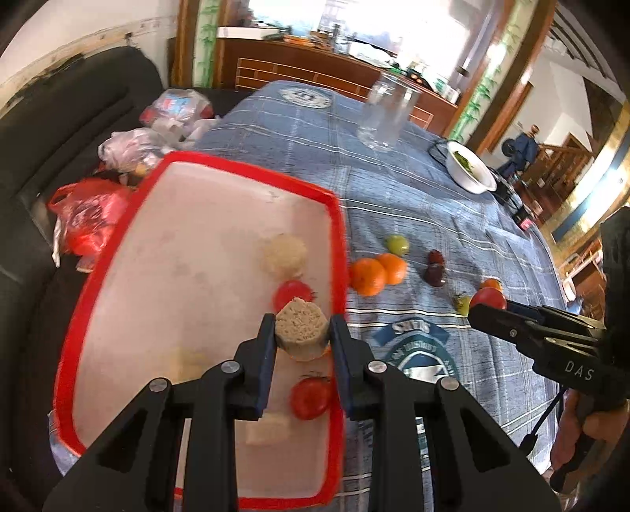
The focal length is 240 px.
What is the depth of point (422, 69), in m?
0.88
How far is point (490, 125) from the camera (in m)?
0.88
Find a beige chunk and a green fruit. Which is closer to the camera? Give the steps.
Beige chunk: at (300, 322), depth ≈ 10.9 cm
Green fruit: at (397, 242), depth ≈ 26.7 cm
Depths: 10.9 < 26.7
Answer: beige chunk
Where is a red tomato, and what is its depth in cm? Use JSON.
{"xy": [311, 393], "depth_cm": 15.0}
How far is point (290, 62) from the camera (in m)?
0.83
